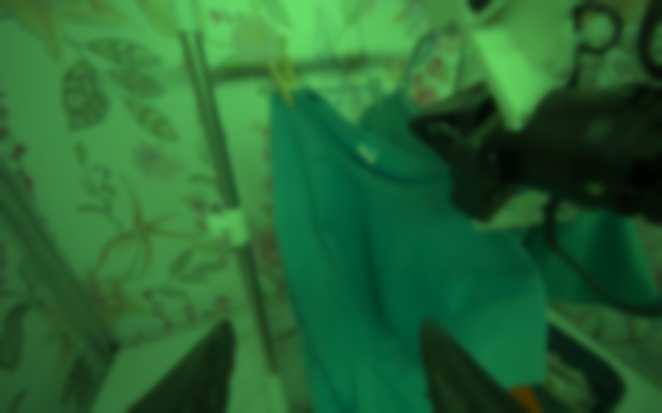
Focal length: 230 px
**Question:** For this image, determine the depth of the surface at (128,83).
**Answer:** Its depth is about 420 millimetres.

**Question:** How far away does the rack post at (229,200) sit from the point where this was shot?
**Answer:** I'd estimate 300 millimetres.

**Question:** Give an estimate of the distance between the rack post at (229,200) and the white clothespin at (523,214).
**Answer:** approx 301 millimetres

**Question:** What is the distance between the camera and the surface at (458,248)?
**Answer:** Estimated at 248 millimetres.

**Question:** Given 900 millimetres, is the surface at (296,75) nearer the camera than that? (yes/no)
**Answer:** Yes

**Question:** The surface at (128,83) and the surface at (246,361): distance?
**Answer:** It comes to 586 millimetres.

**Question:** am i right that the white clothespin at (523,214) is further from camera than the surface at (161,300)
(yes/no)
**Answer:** No

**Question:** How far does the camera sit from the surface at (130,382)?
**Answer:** Estimated at 508 millimetres.

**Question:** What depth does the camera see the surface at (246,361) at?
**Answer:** 535 millimetres or so.

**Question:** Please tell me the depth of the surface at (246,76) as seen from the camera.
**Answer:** Its depth is about 477 millimetres.

